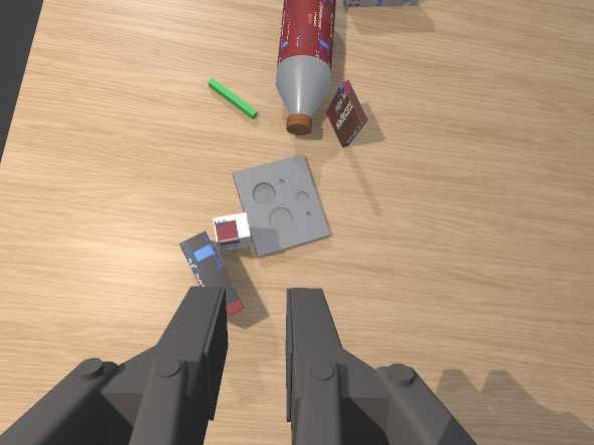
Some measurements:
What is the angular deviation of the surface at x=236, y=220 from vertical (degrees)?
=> 90 degrees
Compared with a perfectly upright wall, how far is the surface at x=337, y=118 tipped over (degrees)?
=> 0 degrees
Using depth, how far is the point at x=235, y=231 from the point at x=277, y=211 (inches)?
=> 4.0 in
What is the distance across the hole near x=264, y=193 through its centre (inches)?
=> 1.1 in
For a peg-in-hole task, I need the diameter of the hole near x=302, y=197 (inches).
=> 0.6 in
